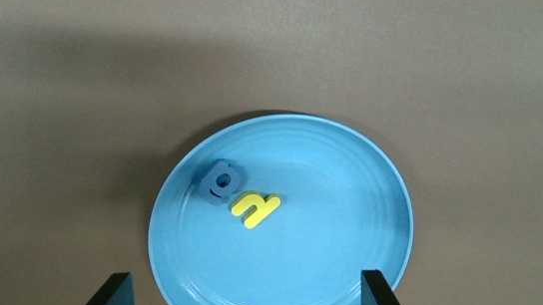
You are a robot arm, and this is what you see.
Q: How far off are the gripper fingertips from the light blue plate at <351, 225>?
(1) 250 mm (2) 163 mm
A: 2
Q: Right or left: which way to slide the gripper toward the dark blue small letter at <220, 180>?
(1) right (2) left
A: 2
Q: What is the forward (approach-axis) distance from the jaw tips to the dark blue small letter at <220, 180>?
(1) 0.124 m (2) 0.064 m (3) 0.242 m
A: 1
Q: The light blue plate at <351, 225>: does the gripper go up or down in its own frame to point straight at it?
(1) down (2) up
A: 1
